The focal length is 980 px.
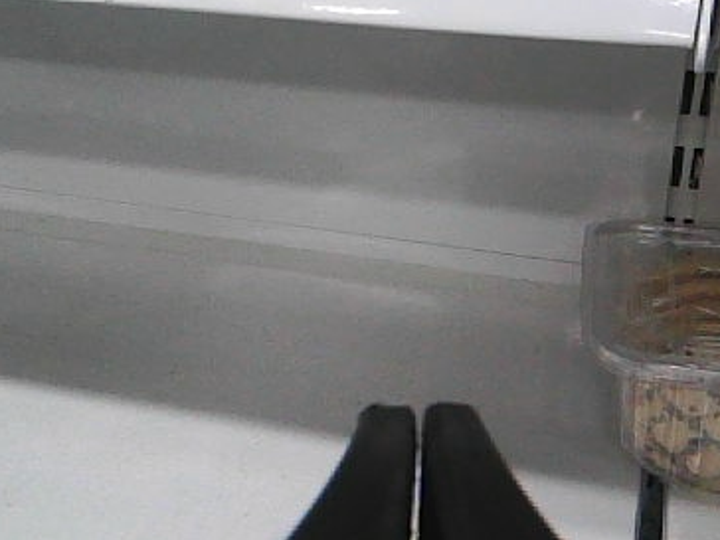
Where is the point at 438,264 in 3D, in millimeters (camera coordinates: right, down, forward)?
(57, -4, 705)

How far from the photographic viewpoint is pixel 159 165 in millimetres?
753

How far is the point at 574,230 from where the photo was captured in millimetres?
655

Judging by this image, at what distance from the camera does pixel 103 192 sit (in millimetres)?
784

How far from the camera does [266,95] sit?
69.3 centimetres

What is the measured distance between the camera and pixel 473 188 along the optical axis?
66.7 cm

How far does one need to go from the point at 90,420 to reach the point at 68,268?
0.200 m

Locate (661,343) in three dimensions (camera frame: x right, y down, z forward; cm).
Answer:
(14.0, 3.4, 44.9)

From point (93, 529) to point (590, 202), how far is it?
0.362 metres

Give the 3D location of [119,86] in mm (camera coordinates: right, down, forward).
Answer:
(-177, -136, 733)

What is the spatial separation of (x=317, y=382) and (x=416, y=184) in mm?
170

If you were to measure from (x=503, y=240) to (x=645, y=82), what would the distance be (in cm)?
14.9

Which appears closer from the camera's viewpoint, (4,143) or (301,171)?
(301,171)

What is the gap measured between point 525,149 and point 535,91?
1.58 inches

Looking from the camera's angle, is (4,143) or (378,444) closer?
(378,444)

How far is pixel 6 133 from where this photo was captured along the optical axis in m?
0.795

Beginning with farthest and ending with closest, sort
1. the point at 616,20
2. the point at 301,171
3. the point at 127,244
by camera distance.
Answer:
the point at 127,244 → the point at 301,171 → the point at 616,20

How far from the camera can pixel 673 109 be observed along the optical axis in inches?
23.38

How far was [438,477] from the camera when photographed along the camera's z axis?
0.319 ft

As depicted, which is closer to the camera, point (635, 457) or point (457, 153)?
point (635, 457)

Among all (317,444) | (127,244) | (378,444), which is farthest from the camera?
(127,244)

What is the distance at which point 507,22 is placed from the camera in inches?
9.61

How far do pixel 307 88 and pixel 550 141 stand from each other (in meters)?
0.173
